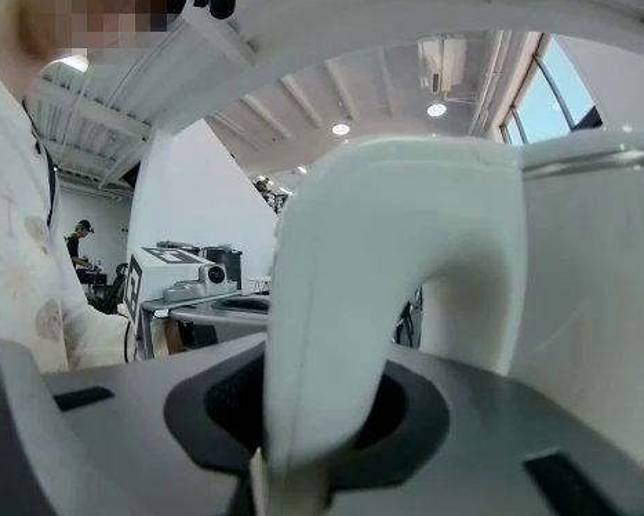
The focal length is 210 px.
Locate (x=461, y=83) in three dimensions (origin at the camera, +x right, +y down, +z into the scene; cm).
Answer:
(366.1, -426.3, 366.6)

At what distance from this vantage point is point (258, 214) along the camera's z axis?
4.794 meters

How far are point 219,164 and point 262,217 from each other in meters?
1.724

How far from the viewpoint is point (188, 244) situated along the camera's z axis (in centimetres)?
266.4

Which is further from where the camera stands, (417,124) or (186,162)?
(417,124)

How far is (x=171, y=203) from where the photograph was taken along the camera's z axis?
249.8 cm

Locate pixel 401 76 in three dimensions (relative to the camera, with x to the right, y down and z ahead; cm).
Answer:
(226.6, -478.8, 420.9)

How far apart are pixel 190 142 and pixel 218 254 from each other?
77.82 inches

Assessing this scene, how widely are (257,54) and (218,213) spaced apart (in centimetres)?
282.3

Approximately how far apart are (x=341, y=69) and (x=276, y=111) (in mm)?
2625

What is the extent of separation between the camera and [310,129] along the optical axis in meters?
6.896

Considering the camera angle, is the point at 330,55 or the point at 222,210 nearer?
the point at 330,55

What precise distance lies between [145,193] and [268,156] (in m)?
6.520

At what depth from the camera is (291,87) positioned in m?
4.848

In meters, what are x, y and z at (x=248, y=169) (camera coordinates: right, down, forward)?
(-2.988, -3.607, 7.693)

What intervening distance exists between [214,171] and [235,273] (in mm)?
1950

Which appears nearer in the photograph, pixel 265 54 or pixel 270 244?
pixel 265 54

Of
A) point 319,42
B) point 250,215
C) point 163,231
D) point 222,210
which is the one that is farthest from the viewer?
point 250,215

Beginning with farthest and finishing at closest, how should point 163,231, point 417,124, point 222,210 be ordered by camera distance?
point 417,124 → point 222,210 → point 163,231

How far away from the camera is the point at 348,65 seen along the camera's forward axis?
4135 millimetres

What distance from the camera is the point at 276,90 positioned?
494.5cm

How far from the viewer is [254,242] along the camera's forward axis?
15.104ft

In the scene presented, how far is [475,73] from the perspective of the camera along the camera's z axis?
3.294 m
